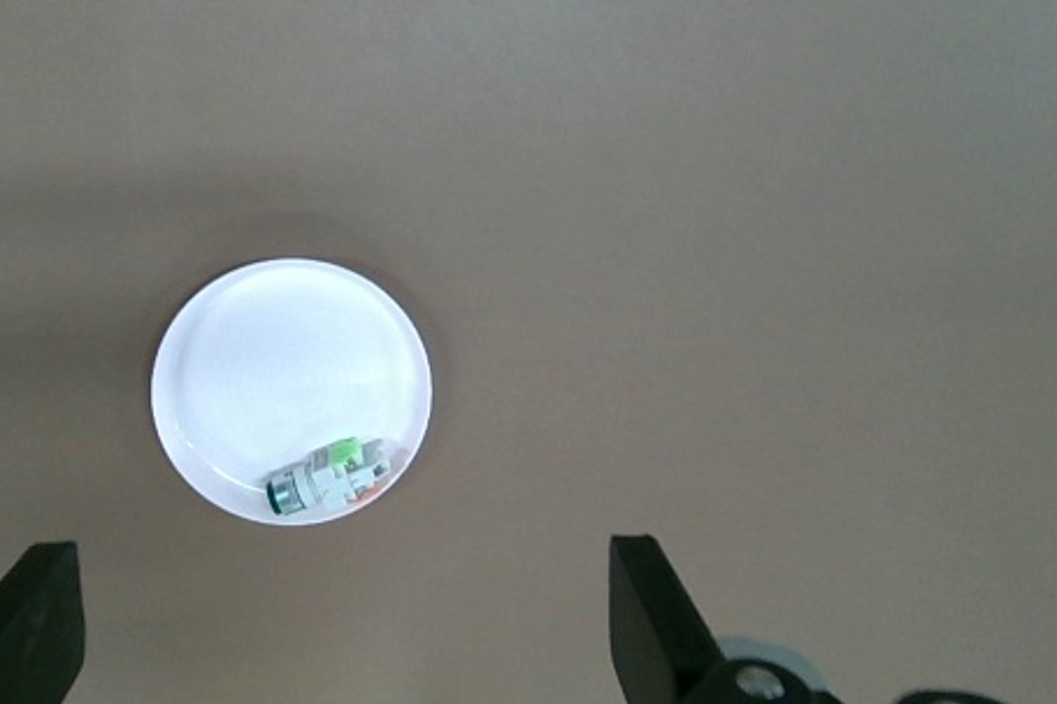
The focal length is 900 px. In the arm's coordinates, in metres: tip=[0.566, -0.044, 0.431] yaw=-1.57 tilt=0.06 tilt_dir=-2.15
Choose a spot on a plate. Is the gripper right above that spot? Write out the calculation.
Plate: pixel (289, 358)
Spot straight below the gripper: (346, 220)
Offset right in the image: about -0.040 m
Offset up in the image: about -0.093 m
Image right, in the arm's axes = (cos(yaw), sin(yaw)) = (cos(-1.57), sin(-1.57)) = (0.001, -1.000)
Image up, in the arm's axes = (-sin(yaw), cos(yaw)) = (1.000, 0.001)
Move = offset right * image right + offset up * image up = -0.040 * (0.001, -1.000) + (-0.093) * (1.000, 0.001) = (-0.093, 0.040) m
Goal = tip + move = (0.566, -0.044) + (-0.093, 0.040) = (0.473, -0.004) m
Distance to move = sqrt((-0.093)^2 + 0.040^2) = 0.101 m
Lined up (within 0.02 m)? 0.101 >= 0.02, so no
